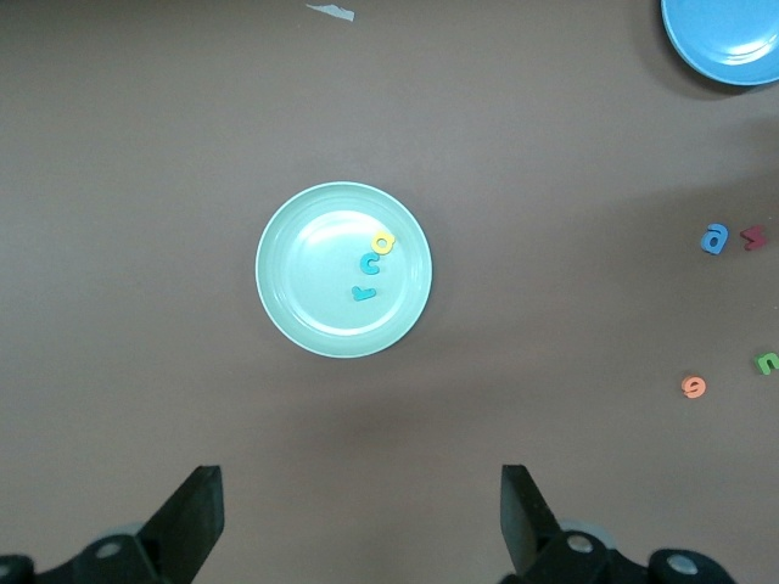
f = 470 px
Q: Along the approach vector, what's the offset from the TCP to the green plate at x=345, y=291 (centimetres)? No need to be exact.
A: approx. 39 cm
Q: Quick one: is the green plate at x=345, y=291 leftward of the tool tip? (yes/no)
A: yes
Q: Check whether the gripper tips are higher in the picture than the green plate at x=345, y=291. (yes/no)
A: no
